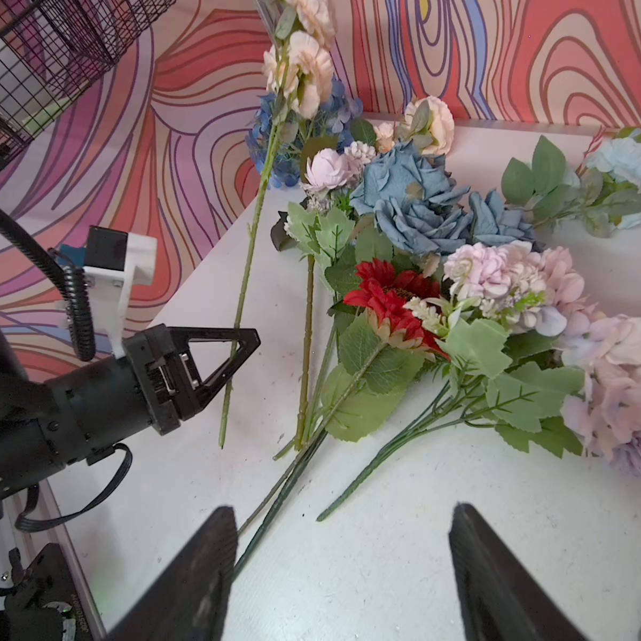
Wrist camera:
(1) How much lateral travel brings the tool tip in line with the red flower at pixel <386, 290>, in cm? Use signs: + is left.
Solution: -3.4
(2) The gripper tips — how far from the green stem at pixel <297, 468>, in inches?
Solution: 10.3
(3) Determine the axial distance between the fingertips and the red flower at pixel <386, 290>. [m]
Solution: 0.172
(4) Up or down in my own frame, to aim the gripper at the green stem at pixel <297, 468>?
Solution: down
